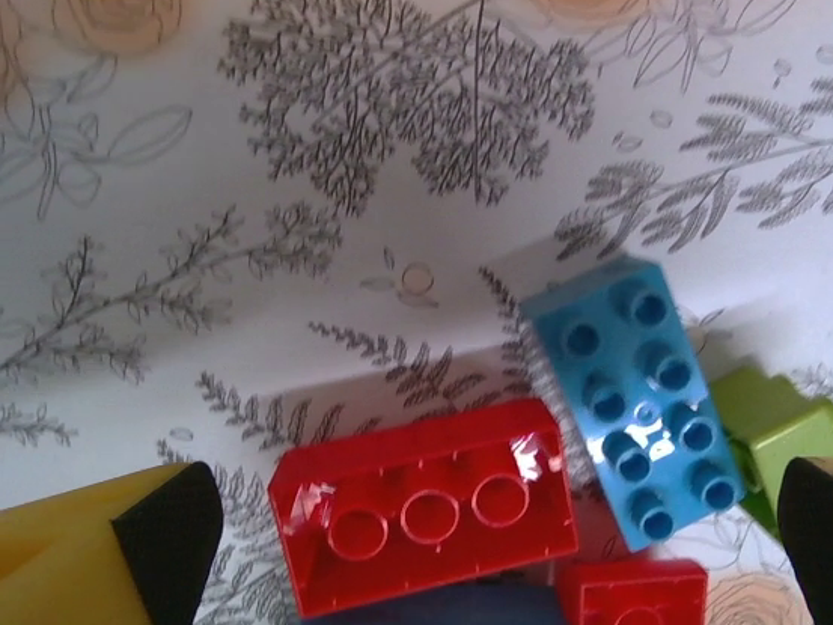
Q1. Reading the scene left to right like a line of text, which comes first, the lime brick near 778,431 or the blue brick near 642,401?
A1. the blue brick

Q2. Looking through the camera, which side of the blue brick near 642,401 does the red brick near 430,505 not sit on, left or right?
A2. right

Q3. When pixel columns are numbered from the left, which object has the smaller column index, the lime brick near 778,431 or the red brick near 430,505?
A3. the red brick

